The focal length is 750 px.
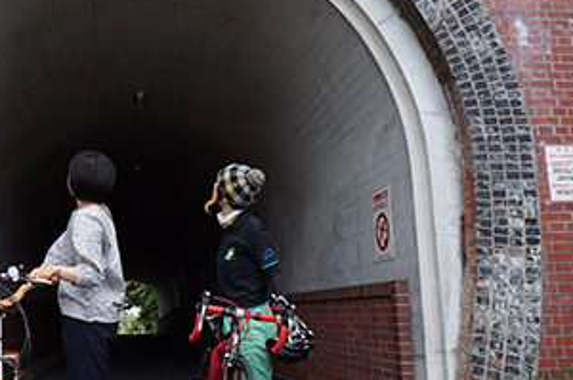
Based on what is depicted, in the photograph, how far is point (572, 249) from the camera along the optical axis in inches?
230

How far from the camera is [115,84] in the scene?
9.96m

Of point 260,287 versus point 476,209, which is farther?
point 476,209

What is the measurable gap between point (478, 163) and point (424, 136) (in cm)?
46

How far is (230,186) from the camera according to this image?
13.7 ft

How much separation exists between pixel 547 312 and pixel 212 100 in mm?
5518

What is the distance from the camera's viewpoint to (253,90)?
8.88 meters

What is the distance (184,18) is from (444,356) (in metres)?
4.37

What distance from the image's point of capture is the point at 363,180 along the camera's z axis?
7.07m

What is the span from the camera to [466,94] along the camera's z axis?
19.4 ft

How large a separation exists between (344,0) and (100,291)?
3.61 meters

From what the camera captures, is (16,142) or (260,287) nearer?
(260,287)

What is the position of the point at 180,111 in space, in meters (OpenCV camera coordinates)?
(-1.59, -1.17, 10.92)

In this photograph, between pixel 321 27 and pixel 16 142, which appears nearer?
pixel 321 27

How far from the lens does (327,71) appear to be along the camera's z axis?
705cm

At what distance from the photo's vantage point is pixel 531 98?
19.8 feet

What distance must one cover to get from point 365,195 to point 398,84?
1243 mm

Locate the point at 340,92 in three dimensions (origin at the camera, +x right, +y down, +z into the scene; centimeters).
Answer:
(49, -92, 703)

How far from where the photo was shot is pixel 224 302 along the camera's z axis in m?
4.04

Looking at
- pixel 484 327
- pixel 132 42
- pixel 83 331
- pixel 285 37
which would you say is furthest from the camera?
pixel 132 42

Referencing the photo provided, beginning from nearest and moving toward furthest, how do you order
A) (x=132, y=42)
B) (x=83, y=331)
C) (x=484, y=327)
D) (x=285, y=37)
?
(x=83, y=331) < (x=484, y=327) < (x=285, y=37) < (x=132, y=42)

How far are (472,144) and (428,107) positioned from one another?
1.55 feet

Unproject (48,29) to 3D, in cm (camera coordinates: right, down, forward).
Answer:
(-251, -169, 751)
